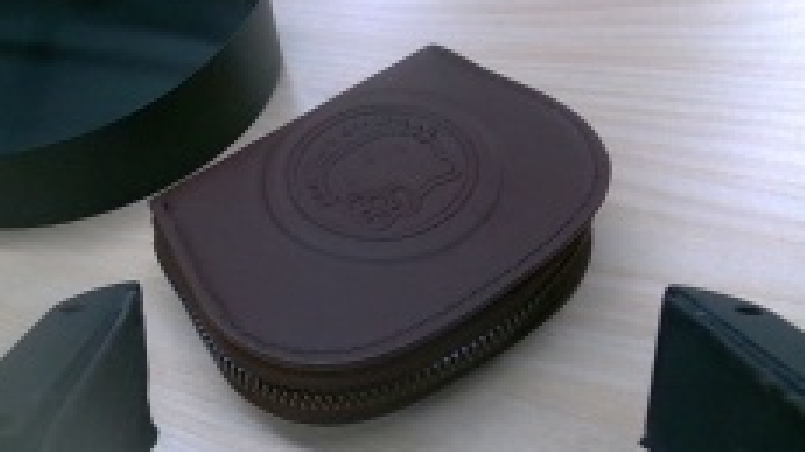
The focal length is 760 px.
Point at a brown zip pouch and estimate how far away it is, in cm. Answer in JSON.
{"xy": [376, 243], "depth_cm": 17.7}
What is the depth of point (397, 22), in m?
0.29
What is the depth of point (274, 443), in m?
0.18
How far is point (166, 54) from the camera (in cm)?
29.7
